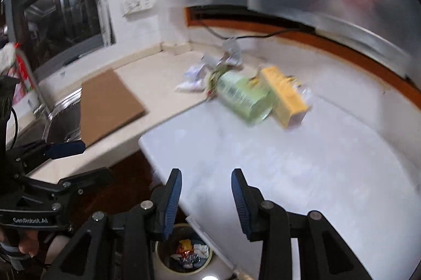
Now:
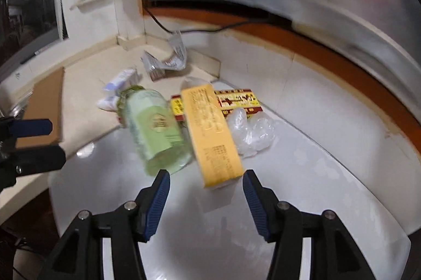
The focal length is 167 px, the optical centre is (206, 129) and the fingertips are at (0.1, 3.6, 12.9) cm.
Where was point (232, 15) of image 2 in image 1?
[273, 25]
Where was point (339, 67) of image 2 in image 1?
[345, 53]
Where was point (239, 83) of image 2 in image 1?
[285, 72]
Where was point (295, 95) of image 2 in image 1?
[322, 77]
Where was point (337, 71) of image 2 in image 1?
[345, 57]
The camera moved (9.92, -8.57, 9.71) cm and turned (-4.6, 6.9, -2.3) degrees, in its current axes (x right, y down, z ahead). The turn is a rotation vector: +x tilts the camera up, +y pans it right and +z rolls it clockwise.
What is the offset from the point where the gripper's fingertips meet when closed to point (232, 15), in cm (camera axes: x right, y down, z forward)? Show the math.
Match in image 1: (273, 25)
Lens distortion: too large to triangulate
Depth by eye ≈ 24.1 cm
Right of the camera ≈ 4.6 cm
Down from the camera ≈ -20.2 cm
Offset = (right, down, depth) - fingertips = (4.6, -20.2, 24.1) - (0.1, 3.6, 12.9) = (4.5, -23.8, 11.2) cm
If I closed now, would that point be between the fingertips? no
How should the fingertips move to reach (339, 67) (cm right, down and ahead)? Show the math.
Match in image 1: (345, 53)
Lens distortion: too large to triangulate
Depth by eye ≈ 15.2 cm
Right of the camera ≈ 17.1 cm
Down from the camera ≈ -8.0 cm
Offset = (right, down, depth) - fingertips = (17.1, -8.0, 15.2) - (0.1, 3.6, 12.9) = (17.0, -11.6, 2.3) cm
If I closed now, would that point be between the fingertips? no
